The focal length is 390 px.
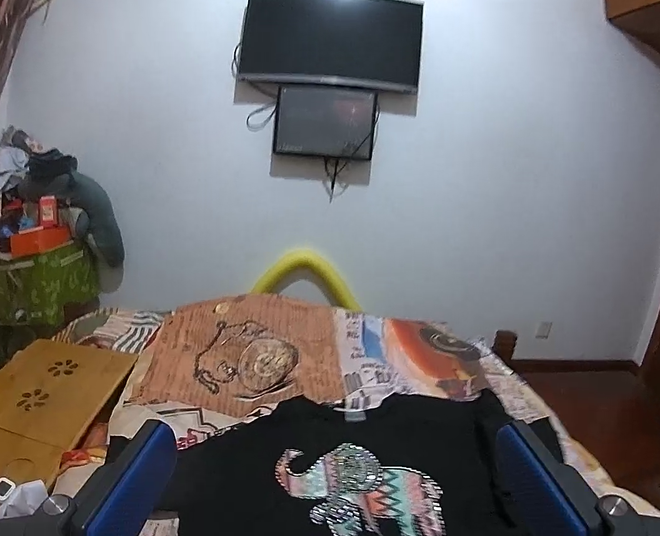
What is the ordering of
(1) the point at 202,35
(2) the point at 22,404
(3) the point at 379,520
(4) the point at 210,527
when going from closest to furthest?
1. (4) the point at 210,527
2. (3) the point at 379,520
3. (2) the point at 22,404
4. (1) the point at 202,35

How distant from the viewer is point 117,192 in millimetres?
1524

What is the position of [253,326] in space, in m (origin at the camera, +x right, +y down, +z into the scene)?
(-0.170, 0.127, 0.829)

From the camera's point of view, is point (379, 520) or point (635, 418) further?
point (635, 418)

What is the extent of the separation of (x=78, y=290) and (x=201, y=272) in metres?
0.569

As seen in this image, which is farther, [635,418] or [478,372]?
[635,418]

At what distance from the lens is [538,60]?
4.658 feet

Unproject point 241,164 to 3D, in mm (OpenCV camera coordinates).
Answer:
(-364, -435, 1529)

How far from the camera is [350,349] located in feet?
2.657

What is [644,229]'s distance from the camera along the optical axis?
163.2 cm

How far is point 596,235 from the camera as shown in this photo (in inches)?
64.62

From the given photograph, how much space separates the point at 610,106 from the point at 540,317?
1.207 metres

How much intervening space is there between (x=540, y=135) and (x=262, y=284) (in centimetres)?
144.9

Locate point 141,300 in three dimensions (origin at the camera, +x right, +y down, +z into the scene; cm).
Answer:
(-89.1, 13.2, 165.7)

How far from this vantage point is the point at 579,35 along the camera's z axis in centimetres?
137.4

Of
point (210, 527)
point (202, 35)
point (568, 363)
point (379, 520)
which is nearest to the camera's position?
point (210, 527)

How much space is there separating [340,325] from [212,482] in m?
0.552

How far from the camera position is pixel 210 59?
1.405 metres

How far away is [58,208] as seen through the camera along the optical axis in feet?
4.158

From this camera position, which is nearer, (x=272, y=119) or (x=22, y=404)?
(x=22, y=404)

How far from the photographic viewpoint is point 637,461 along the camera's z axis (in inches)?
42.57

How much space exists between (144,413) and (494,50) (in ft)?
6.000

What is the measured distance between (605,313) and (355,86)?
177.0 cm
